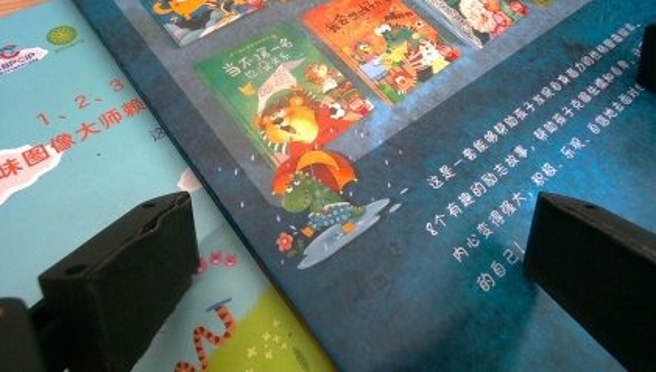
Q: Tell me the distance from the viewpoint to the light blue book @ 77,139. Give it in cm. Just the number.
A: 10.7
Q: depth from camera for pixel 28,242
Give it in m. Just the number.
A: 0.092
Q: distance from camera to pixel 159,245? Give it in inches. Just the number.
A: 2.8
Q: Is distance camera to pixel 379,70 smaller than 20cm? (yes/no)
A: yes
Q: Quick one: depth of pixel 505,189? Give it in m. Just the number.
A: 0.105
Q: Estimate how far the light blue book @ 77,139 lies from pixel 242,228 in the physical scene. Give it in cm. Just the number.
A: 6.3
